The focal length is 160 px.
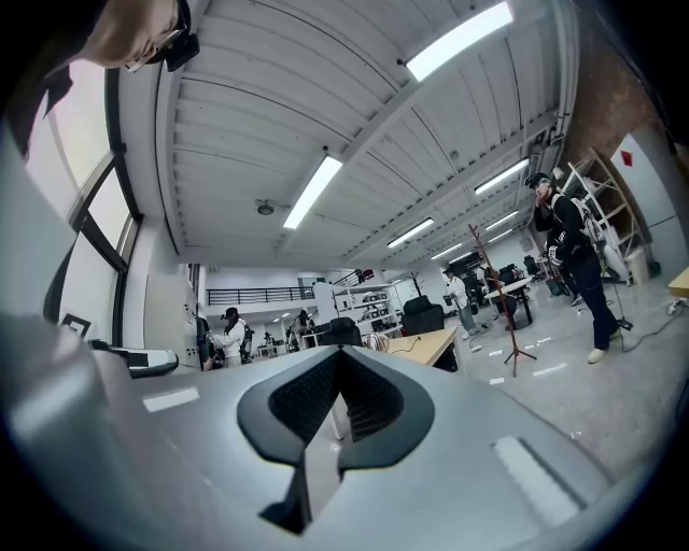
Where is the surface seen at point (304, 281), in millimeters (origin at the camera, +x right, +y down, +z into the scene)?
(-1237, 252, 4688)

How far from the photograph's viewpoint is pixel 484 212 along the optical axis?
2.546m

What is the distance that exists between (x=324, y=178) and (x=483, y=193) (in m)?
2.679

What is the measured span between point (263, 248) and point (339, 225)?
3.643ft

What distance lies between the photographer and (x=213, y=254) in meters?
1.781

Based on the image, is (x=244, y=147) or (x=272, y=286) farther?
(x=272, y=286)

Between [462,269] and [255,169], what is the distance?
4.671 metres

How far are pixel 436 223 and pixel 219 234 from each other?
337.9cm

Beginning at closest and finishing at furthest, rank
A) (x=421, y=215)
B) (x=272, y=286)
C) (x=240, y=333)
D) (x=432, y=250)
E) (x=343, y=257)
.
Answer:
(x=240, y=333)
(x=421, y=215)
(x=343, y=257)
(x=432, y=250)
(x=272, y=286)

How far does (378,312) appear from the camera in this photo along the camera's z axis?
111.82 inches

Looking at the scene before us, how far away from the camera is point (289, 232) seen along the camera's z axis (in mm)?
1904

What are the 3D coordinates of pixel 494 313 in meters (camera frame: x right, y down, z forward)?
(2.955, 0.816, 2.536)

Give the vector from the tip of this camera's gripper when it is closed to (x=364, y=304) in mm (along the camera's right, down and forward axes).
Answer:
(301, 453, 2491)

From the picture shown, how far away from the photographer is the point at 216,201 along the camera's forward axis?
1.202m

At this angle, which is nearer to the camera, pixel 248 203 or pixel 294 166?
pixel 294 166

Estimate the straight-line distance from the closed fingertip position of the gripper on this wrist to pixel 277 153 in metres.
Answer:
1.409

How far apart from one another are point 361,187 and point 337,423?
1.989m

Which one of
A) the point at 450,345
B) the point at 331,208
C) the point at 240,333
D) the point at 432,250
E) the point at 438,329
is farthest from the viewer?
the point at 432,250

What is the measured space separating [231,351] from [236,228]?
4.235ft

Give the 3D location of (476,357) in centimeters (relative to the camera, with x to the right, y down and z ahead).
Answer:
(135.3, 88.6, 131.7)

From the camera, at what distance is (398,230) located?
2650mm

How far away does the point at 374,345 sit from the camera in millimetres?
850

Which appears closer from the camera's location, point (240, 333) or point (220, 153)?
point (220, 153)

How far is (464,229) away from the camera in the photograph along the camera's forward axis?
3081mm

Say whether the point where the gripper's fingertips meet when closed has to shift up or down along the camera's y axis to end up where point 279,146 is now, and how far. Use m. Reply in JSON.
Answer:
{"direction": "up", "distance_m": 0.977}

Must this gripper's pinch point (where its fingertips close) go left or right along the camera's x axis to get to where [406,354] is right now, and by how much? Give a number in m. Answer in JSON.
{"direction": "right", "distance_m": 0.303}

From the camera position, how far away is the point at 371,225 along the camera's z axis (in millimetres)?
2320
